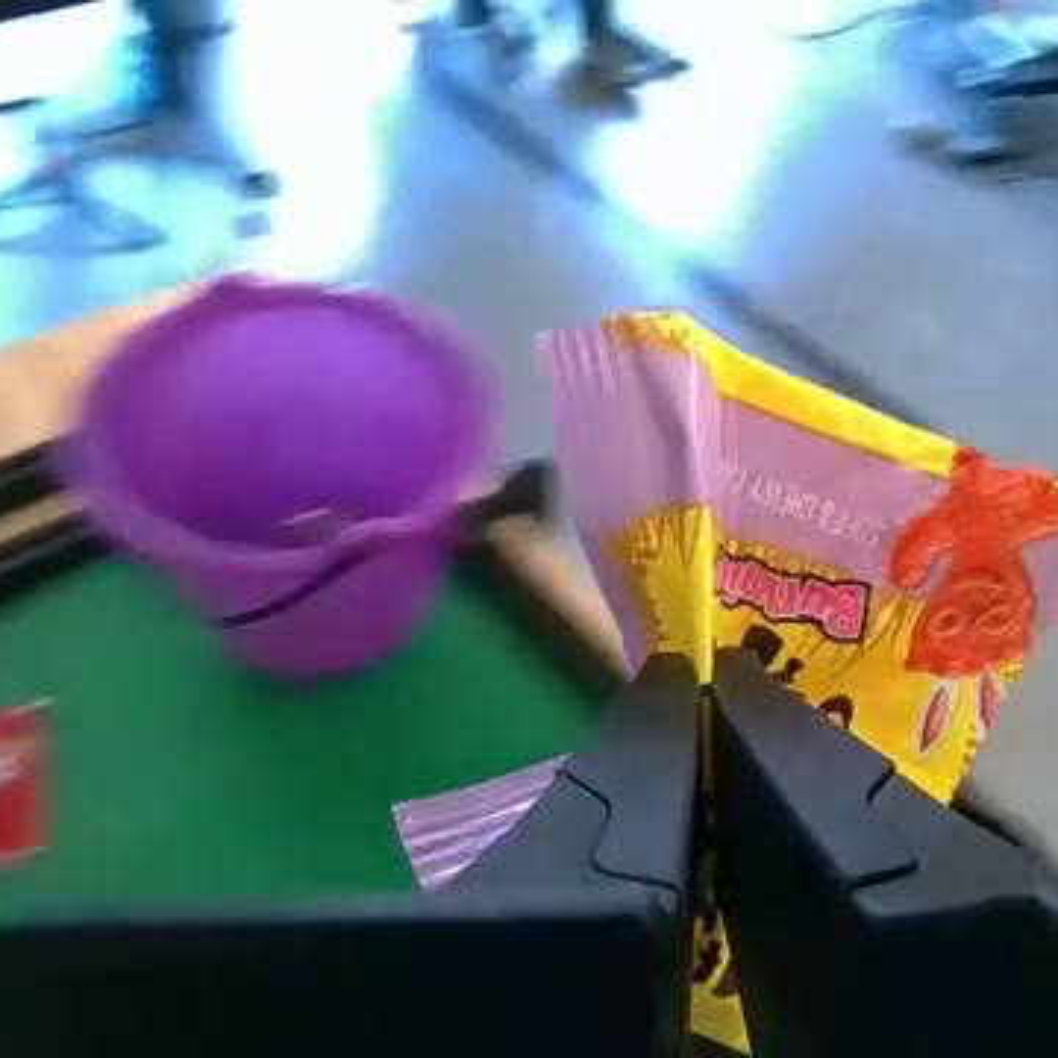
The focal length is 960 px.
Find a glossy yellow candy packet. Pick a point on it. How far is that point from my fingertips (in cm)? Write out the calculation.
Where the fingertips would meet: at (710, 693), depth ≈ 10.9 cm
Glossy yellow candy packet: at (839, 636), depth ≈ 11.9 cm
Ahead = object depth - fingertip depth = 11.9 - 10.9 = 1.0 cm
Right of the fingertips ≈ 1.7 cm
Down from the fingertips ≈ -0.5 cm
Straight-line distance = sqrt(ahead^2 + right^2 + down^2) = sqrt(1.0^2 + 1.7^2 + (-0.5)^2) = 2.0 cm
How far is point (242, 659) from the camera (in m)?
0.452
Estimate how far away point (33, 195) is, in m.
2.079
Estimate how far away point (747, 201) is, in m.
2.528
